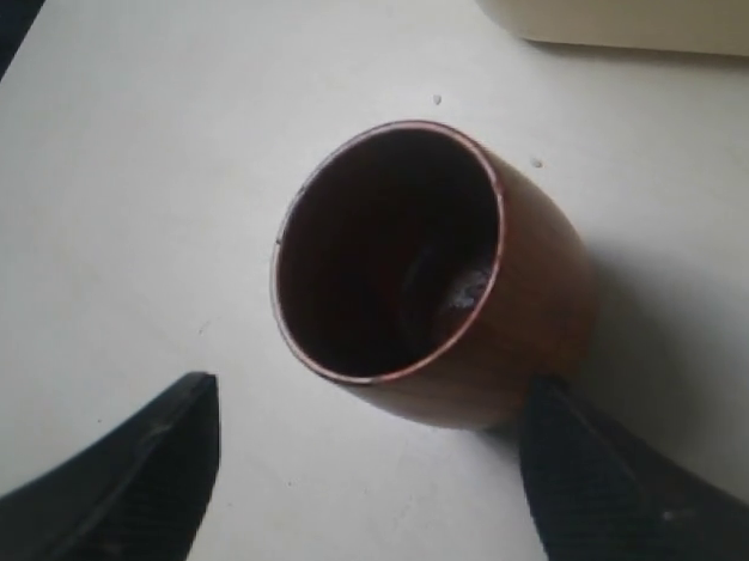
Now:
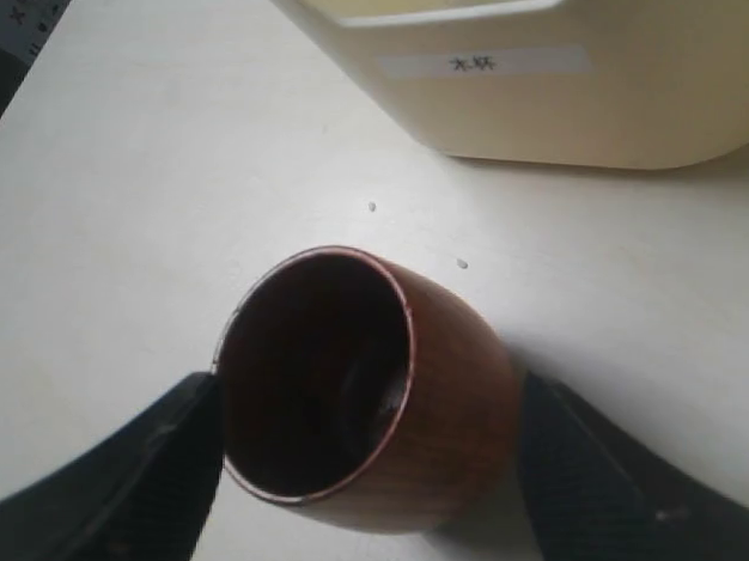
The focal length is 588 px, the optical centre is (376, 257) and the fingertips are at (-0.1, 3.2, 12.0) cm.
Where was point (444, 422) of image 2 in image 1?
[525, 315]
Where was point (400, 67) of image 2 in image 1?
out of view
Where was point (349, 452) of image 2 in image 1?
[410, 345]
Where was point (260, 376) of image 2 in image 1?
[323, 260]
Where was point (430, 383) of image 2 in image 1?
[516, 269]
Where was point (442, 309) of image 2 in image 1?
[531, 194]
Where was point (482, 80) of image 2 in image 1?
out of view
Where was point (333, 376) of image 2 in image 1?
[394, 268]
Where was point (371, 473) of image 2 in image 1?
[447, 358]
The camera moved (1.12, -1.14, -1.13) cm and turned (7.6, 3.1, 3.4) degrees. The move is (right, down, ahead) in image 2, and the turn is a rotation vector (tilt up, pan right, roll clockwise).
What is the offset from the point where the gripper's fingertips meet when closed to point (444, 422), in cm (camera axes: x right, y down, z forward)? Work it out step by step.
Same point in image 1: (525, 315)
Lens distortion: small
With the camera's turn undone = (525, 315) rotated by (-7.6, -3.1, -3.4) degrees = (500, 386)
Disparity in x = 500 - 444 = 56 px
Pixels from centre = 500 - 376 = 124 px
Depth = (focal length * move right - pixels from centre * move ahead) / disparity = (588 * 1.12 - 124 * (-1.13)) / 56 = (658.56 - (-140.12)) / 56 = 798.68 / 56 = 14.3 cm
Right of the camera = (x - centre x) * depth / focal length = (444 - 376) * 14.3 / 588 = 1.7 cm
Down from the camera = (y - centre y) * depth / focal length = (422 - 257) * 14.3 / 588 = 4.0 cm
From the fingertips = (right, down, depth) - fingertips = (1.7, 4.0, 14.3) - (-0.1, 3.2, 12.0) = (1.8, 0.8, 2.3) cm
Between the fingers? no
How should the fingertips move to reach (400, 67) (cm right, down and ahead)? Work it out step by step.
Same point in image 1: out of view, so can't triangulate
Estimated depth ~ 18.4 cm
Right of the camera = (x - centre x) * depth / focal length = (400 - 376) * 18.4 / 588 = 0.8 cm
Down from the camera = (y - centre y) * depth / focal length = (67 - 257) * 18.4 / 588 = -5.9 cm
From the fingertips = (right, down, depth) - fingertips = (0.8, -5.9, 18.4) - (-0.1, 3.2, 12.0) = (0.9, -9.1, 6.4) cm
Between the fingers? no
